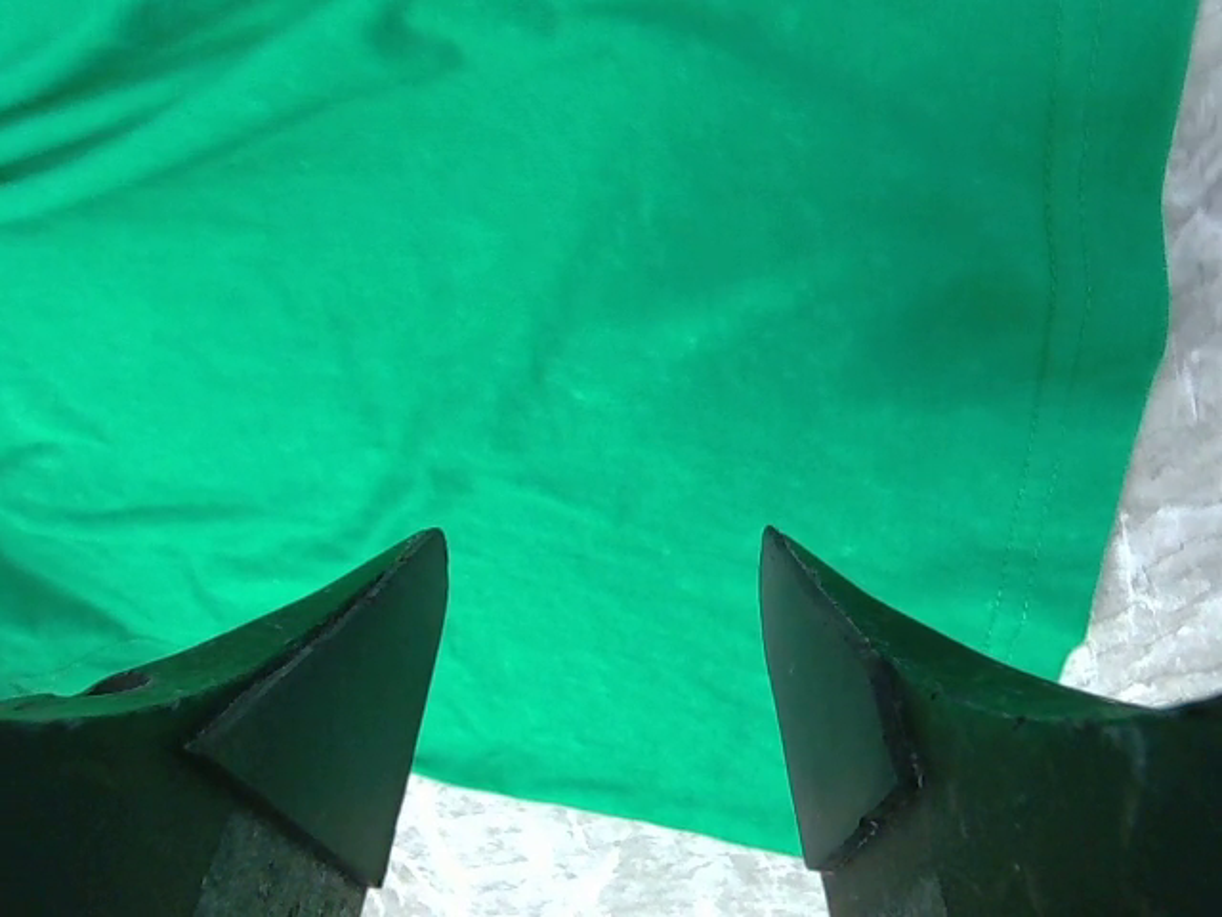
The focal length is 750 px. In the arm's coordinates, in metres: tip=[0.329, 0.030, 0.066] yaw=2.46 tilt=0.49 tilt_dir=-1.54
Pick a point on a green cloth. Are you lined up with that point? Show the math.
Green cloth: pixel (596, 287)
Where the gripper would land: (679, 427)
Offset right in the image ≈ -0.021 m
Offset up in the image ≈ 0.036 m
Image right, in the arm's axes = (cos(yaw), sin(yaw)) = (cos(2.46), sin(2.46)) = (-0.777, 0.630)
Image up, in the arm's axes = (-sin(yaw), cos(yaw)) = (-0.630, -0.777)
Move = offset right * image right + offset up * image up = -0.021 * (-0.777, 0.630) + 0.036 * (-0.630, -0.777) = (-0.006, -0.041) m
Goal = tip + move = (0.329, 0.030) + (-0.006, -0.041) = (0.323, -0.011) m
Distance to move = sqrt((-0.006)^2 + (-0.041)^2) = 0.041 m
Lined up (within 0.02 m)? 0.041 >= 0.02, so no
